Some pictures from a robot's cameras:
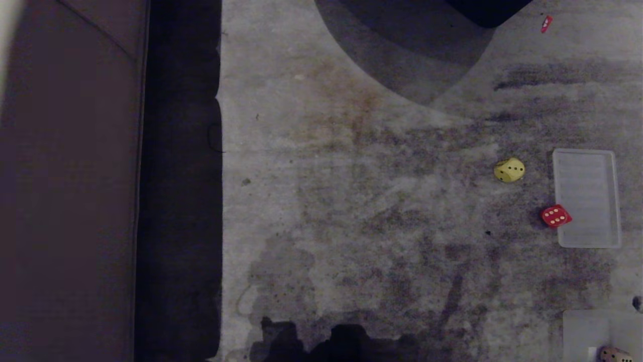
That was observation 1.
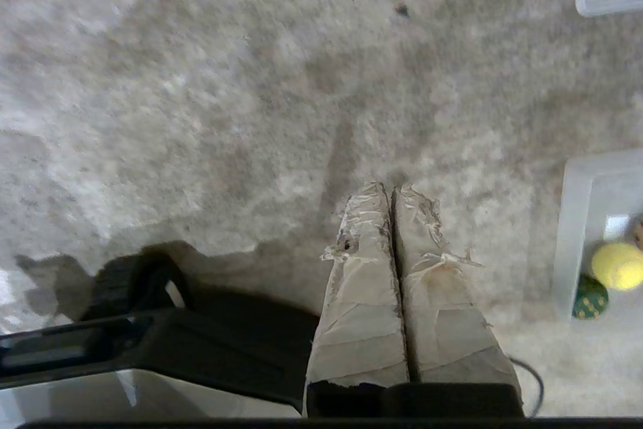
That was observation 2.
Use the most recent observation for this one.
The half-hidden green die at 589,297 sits 0.563 metres from the camera.
